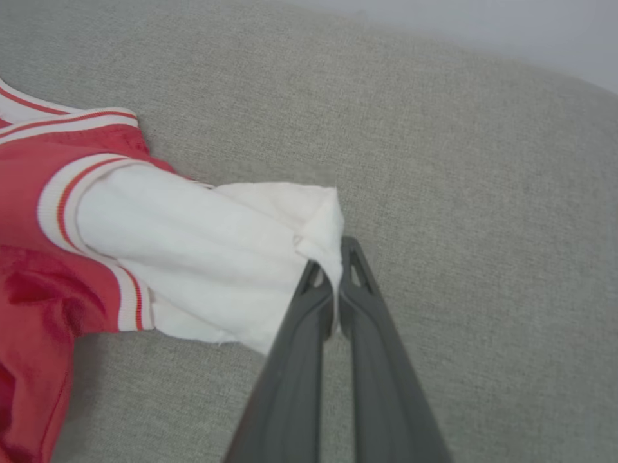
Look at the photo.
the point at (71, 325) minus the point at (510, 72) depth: -10.3 cm
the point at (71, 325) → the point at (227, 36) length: 23.3 cm
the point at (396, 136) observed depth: 21.7 cm
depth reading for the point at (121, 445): 15.3 cm
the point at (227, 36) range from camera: 25.6 cm
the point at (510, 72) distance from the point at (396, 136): 14.4 cm
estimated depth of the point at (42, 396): 13.7 cm
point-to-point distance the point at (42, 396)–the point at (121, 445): 4.3 cm
